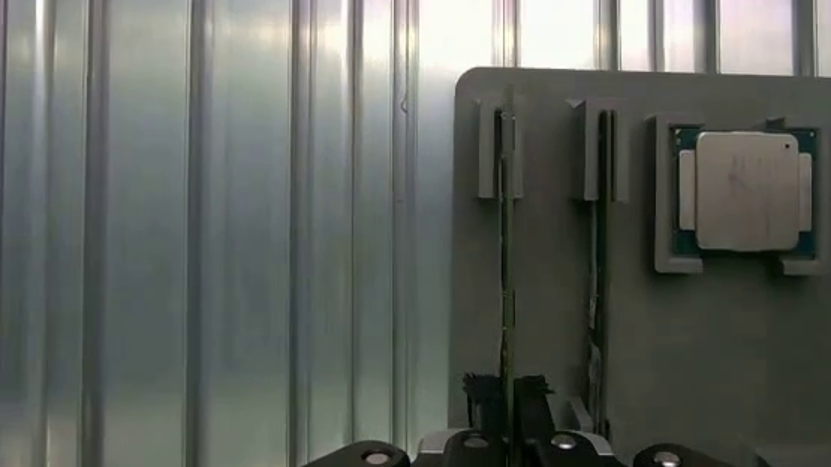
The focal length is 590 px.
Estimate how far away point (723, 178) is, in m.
0.21
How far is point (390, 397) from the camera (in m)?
0.23
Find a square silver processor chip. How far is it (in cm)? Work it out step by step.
Pixel: (746, 171)
Edges: (748, 132), (748, 250)
Size in pixels = 250 - 132 = 118 px
Actual size ~ 4.2 cm
Depth = focal length * actual size / size in pixels = 590 * 4.2 / 118 = 21.0 cm
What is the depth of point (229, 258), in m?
0.23
